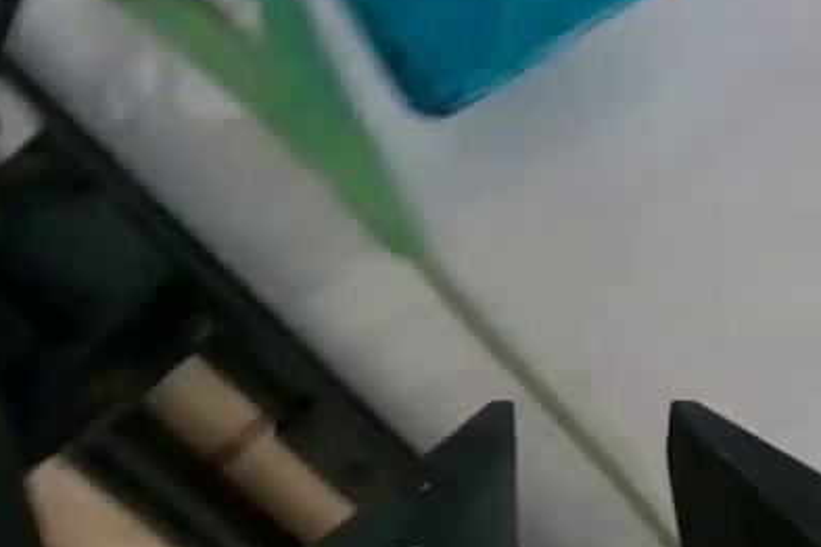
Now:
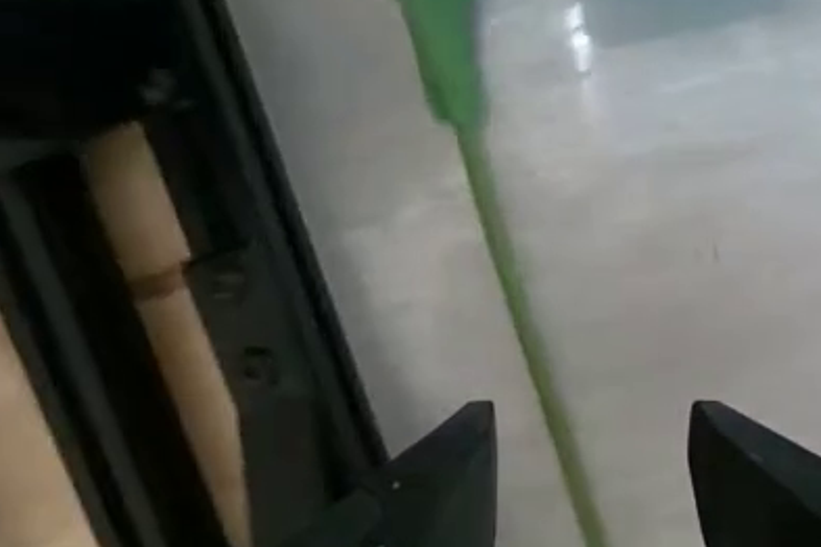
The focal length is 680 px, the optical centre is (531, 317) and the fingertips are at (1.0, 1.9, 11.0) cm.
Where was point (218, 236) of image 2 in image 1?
[290, 406]
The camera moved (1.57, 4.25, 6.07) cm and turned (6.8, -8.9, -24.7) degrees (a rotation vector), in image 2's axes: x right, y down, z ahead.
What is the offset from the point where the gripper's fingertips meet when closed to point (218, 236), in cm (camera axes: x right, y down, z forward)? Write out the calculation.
Same point in image 1: (290, 406)
Lens distortion: small
With the camera's turn undone = (290, 406) rotated by (-6.8, 8.9, 24.7) degrees = (367, 397)
Shift in y = 397 − 236 = 161 px
Pixels from centre = 397 − 317 = 80 px
Depth = (focal length × move down − pixels from centre × move ahead) / shift = (680 × 4.25 − 80 × 6.07) / 161 = (2890 − 485.6) / 161 = 2404.4 / 161 = 14.9 cm
Right of the camera = (x − centre x) × depth / focal length = (218 − 531) × 14.9 / 680 = -6.9 cm
Down from the camera = (y − centre y) × depth / focal length = (236 − 317) × 14.9 / 680 = -1.8 cm
From the fingertips = (right, down, depth) − fingertips = (-6.9, -1.8, 14.9) − (1.0, 1.9, 11.0) = (-7.9, -3.7, 3.9) cm
Between the fingers? no
